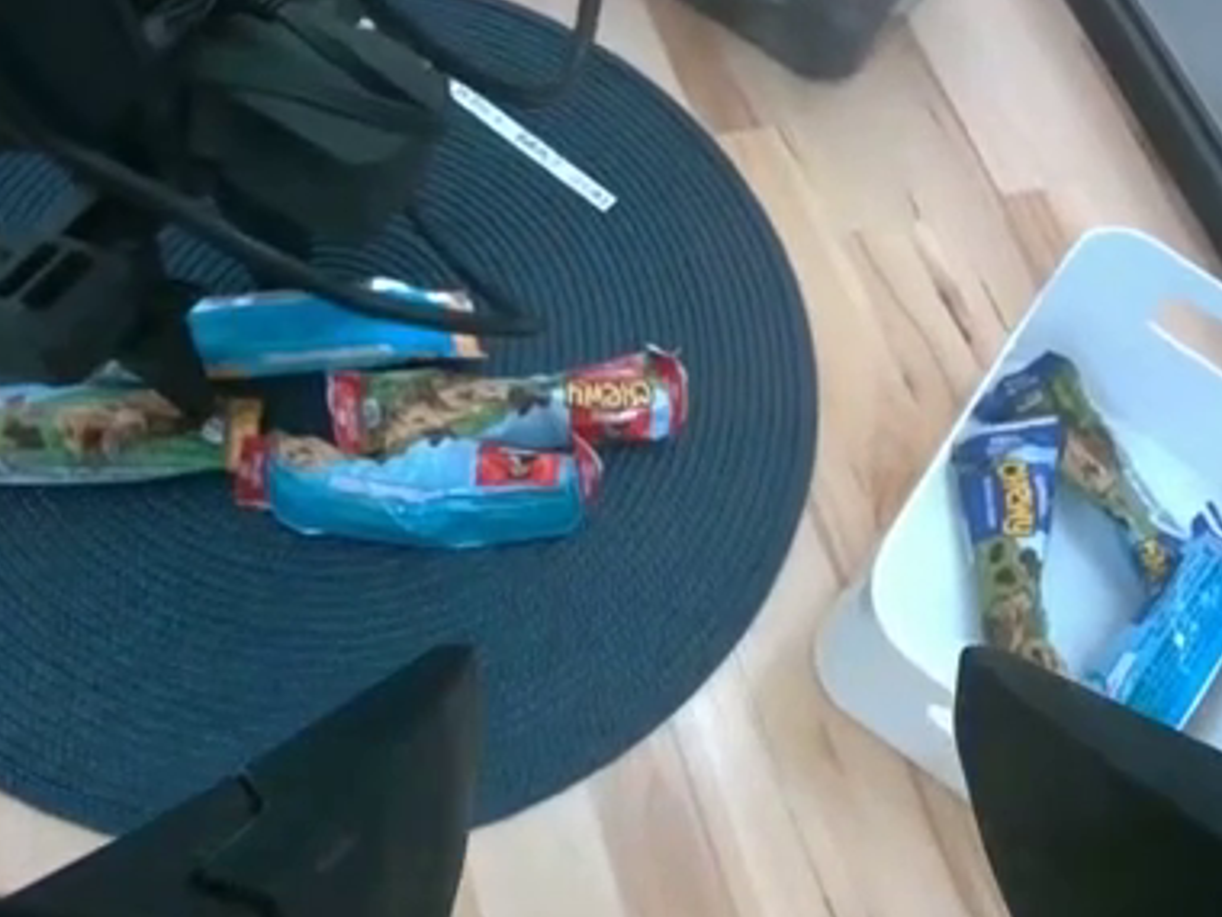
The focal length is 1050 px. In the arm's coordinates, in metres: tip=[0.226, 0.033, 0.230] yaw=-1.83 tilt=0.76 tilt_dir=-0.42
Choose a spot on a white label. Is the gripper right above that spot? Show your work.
White label: at (528, 139)
Where the gripper would land: (530, 850)
Offset right in the image ≈ -0.012 m
Offset up in the image ≈ 0.292 m
Image right, in the arm's axes = (cos(yaw), sin(yaw)) = (cos(-1.83), sin(-1.83)) = (-0.256, -0.967)
Image up, in the arm's axes = (-sin(yaw), cos(yaw)) = (0.967, -0.256)
Move = offset right × image right + offset up × image up = -0.012 × (-0.256, -0.967) + 0.292 × (0.967, -0.256) = (0.285, -0.063) m
New position = tip + move = (0.226, 0.033) + (0.285, -0.063) = (0.511, -0.030) m
Length of the move = √(0.285² + (-0.063)²) = 0.292 m
Lined up (within 0.02 m)? 0.292 ≥ 0.02, so no
